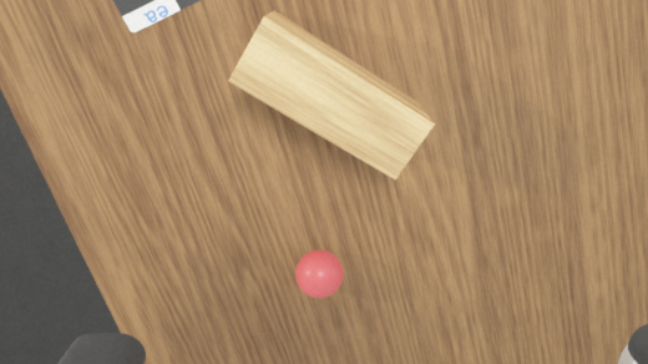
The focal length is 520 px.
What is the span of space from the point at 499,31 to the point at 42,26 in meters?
0.336

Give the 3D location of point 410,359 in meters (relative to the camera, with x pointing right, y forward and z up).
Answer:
(0.082, 0.496, -0.168)

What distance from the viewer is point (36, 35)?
39.0 cm

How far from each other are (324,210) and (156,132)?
0.487 ft

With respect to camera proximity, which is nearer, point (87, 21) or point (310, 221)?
point (87, 21)

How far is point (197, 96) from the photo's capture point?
1.333 ft

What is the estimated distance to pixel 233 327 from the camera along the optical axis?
0.482m

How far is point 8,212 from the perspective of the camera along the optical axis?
124.6cm

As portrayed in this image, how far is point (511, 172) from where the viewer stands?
1.406 ft

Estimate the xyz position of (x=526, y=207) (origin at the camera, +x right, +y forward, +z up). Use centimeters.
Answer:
(17.2, 44.0, -2.2)

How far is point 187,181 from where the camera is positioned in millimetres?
431

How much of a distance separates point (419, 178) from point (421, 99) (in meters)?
0.066

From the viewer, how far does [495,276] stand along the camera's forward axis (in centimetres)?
46.4

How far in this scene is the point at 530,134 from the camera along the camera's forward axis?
0.417 m

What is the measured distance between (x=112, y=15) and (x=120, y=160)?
0.111 m
